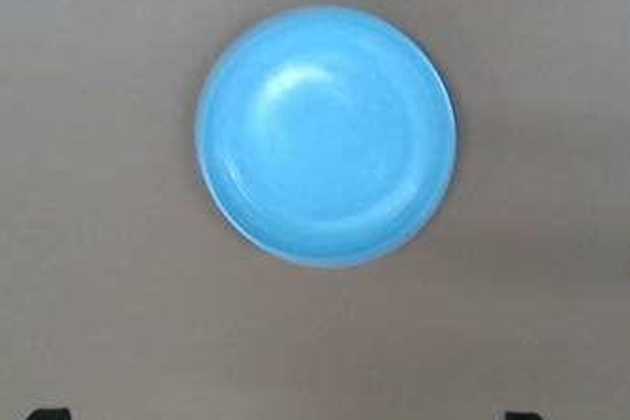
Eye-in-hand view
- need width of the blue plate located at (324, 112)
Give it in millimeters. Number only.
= 199
